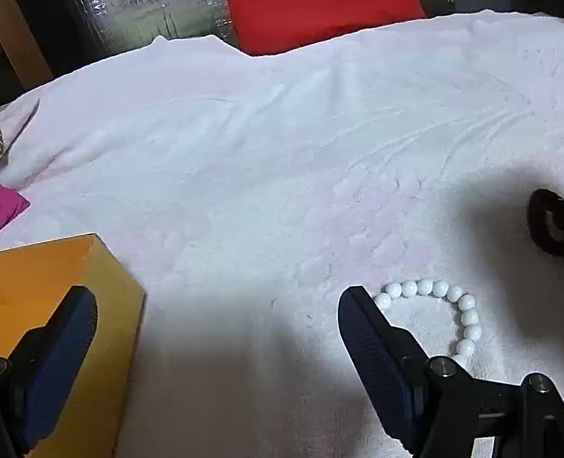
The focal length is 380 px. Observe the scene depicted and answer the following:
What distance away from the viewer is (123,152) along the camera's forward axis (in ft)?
1.500

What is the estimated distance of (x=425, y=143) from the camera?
0.966 ft

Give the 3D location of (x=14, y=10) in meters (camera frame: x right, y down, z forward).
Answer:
(-0.595, -0.500, 0.586)

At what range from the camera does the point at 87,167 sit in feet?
1.516

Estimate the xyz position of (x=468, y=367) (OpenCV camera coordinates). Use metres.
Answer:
(0.096, 0.071, 0.165)

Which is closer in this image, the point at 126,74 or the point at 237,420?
the point at 237,420

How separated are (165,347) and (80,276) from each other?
7.3cm

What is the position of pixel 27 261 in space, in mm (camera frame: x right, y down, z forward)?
(-176, 27, 219)

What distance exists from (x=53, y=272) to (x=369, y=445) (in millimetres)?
227

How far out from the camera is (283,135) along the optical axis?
362 millimetres

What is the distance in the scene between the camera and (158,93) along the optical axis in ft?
1.656

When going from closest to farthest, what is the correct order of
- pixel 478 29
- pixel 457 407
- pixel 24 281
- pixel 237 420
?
pixel 457 407 < pixel 237 420 < pixel 24 281 < pixel 478 29

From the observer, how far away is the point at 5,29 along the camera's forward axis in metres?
0.593

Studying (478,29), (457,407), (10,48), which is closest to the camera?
(457,407)

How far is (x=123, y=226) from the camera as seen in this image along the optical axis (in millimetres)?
321

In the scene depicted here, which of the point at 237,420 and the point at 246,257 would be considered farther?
the point at 246,257

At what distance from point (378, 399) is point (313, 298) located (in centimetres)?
13.6

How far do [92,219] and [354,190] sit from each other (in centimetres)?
25.2

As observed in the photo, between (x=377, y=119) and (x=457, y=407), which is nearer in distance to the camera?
(x=457, y=407)

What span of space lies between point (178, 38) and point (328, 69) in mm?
610

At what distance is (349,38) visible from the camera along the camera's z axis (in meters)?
0.521

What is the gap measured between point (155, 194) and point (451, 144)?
0.899 ft

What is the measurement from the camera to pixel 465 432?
6.0cm
